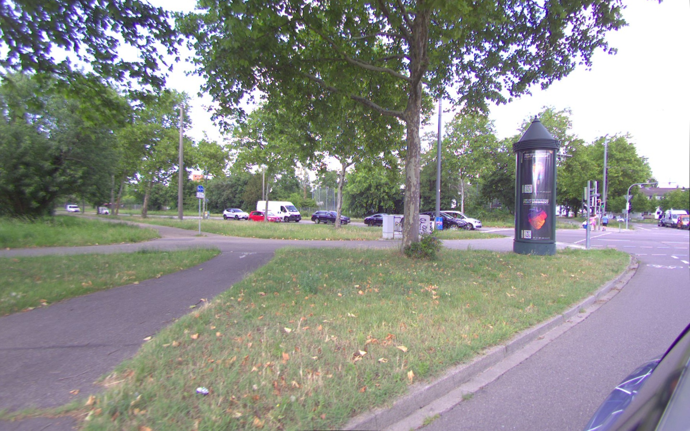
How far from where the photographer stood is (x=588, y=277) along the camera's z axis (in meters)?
8.11

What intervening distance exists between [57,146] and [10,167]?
2119 millimetres

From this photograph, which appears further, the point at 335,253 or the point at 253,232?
the point at 253,232

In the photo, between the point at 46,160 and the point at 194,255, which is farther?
the point at 46,160

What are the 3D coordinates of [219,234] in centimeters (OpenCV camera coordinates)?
(-742, 136, 2192)

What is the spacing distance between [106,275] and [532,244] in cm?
1392

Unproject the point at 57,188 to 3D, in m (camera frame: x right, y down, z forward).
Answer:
(-14.01, -1.11, 17.68)

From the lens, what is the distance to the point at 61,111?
17997mm

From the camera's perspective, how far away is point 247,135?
33815mm

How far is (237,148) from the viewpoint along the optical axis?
1272 inches

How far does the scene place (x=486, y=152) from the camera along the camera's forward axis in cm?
4476

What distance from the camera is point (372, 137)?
14.9 m

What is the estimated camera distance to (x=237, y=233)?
21.3 metres

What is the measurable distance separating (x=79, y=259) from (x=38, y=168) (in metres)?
12.4

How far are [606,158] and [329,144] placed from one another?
47018 millimetres

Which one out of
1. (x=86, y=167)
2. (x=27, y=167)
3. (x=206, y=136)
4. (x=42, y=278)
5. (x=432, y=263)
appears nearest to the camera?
(x=42, y=278)

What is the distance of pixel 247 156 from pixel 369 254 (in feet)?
77.2

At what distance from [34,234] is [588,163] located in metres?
51.8

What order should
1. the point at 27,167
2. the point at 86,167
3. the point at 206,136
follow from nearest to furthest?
the point at 27,167 → the point at 86,167 → the point at 206,136

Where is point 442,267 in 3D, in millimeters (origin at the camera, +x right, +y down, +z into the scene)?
(2301, 1225, 8052)

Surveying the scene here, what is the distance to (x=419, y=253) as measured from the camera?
9795mm

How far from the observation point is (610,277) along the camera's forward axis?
8099mm

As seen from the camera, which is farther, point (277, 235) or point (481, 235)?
point (481, 235)
